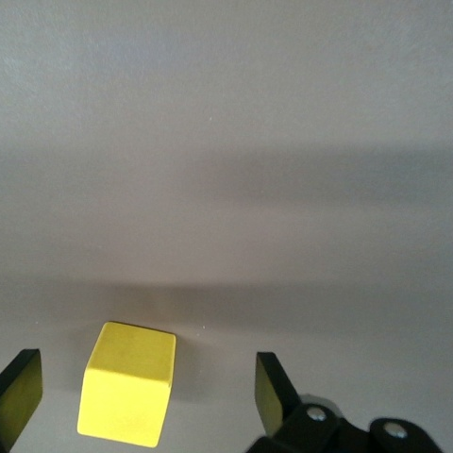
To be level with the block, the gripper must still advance 38 mm.
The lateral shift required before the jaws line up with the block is 16 mm left.
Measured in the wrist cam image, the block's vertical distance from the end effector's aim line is 41 mm down.
